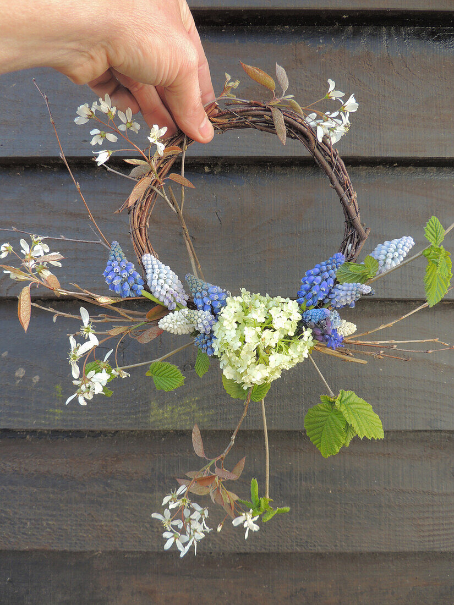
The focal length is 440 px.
- camera to the grape hyacinth flower at column 319, row 280 distance pls
Use millimeters.
- roughly 302mm
- What's the camera's distance to the white viburnum flower ball at column 259, row 338? Use millimeters.
- roughly 287mm
- In three-dimensional space, how far apart are the grape hyacinth flower at column 319, row 280 and the blue grape hyacinth at column 122, row 274? Use millimeters.
- roughly 136mm
